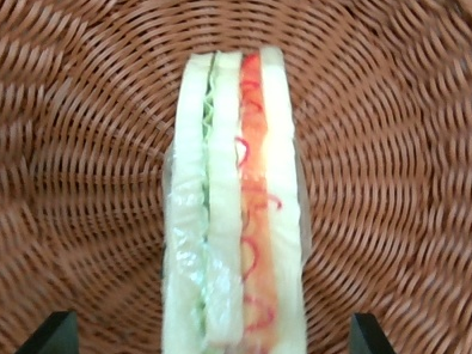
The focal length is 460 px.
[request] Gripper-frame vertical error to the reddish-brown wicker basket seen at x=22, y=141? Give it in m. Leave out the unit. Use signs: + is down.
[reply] -0.054
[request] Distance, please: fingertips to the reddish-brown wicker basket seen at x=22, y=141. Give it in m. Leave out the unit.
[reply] 0.152
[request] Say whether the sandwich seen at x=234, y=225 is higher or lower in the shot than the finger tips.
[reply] Higher
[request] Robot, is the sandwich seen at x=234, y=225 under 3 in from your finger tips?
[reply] Yes
